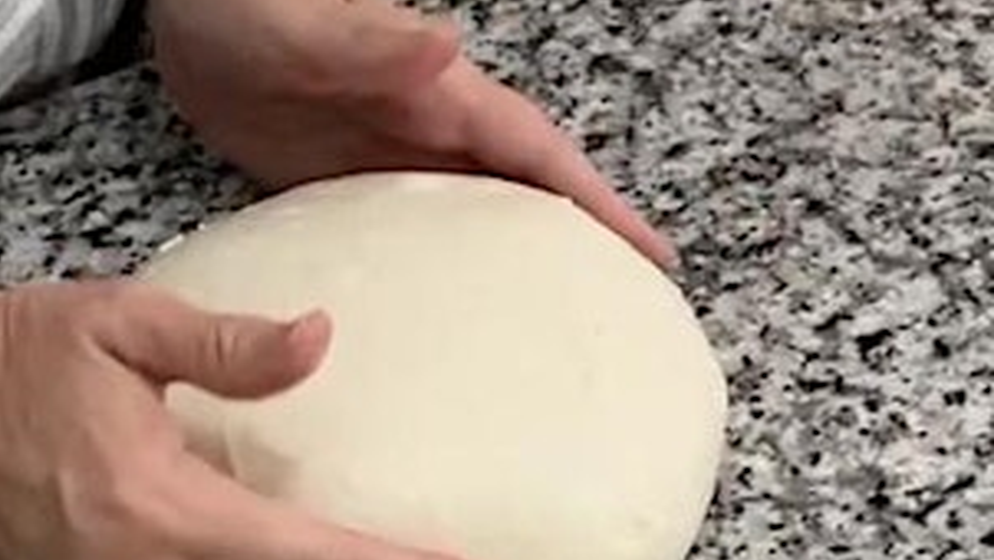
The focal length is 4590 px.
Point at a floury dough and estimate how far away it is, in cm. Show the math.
Location: (469, 380)
Endpoints: (179, 242), (706, 505)
Apparent span = √((706 − 179)² + (505 − 242)²) = 589 px
Real span ≈ 15.8 cm
Distance = focal length × real span / apparent span = 4590 × 15.8 / 589 = 123.1 cm
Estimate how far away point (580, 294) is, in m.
1.26
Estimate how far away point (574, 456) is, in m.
1.22
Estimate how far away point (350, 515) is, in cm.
120.7
